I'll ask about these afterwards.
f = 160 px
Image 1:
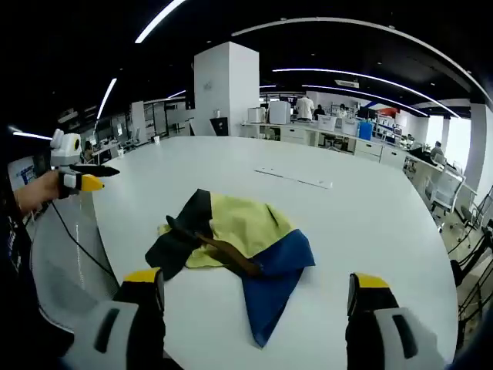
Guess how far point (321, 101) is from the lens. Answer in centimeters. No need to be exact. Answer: 523
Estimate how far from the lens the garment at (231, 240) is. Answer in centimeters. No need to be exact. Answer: 28
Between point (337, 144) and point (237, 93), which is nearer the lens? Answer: point (237, 93)
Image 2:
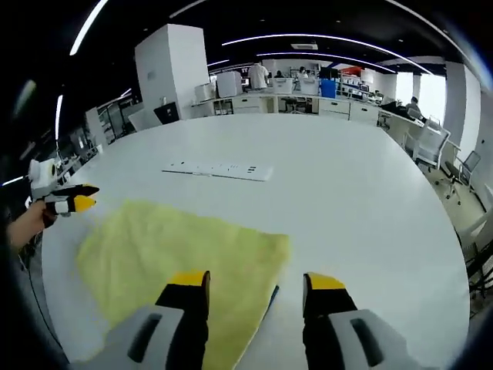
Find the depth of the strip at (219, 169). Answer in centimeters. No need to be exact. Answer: 35
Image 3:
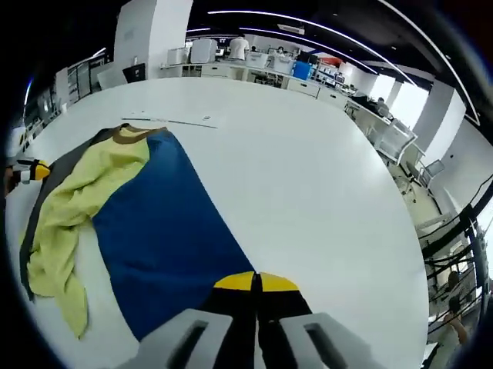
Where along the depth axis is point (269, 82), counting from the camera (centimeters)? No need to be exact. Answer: 347
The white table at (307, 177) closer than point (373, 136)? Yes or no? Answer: Yes.
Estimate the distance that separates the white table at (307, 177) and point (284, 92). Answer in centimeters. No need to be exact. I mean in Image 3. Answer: 60
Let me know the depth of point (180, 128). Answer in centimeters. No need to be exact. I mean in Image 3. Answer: 27
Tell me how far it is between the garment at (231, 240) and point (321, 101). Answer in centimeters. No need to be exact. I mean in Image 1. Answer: 686
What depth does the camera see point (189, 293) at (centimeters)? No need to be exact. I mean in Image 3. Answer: 10
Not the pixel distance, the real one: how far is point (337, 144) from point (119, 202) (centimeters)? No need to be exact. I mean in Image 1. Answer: 481
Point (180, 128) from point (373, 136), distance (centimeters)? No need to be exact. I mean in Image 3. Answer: 218
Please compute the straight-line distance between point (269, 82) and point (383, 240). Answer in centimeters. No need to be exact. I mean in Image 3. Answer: 451
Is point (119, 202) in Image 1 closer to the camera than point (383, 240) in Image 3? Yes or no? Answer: No.
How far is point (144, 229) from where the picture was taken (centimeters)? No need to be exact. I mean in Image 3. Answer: 13
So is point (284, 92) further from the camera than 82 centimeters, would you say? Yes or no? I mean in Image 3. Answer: No.
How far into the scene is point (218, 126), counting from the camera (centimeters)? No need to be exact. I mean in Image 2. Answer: 66
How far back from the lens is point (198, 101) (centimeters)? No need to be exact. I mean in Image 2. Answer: 214
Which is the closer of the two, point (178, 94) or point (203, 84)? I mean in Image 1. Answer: point (203, 84)
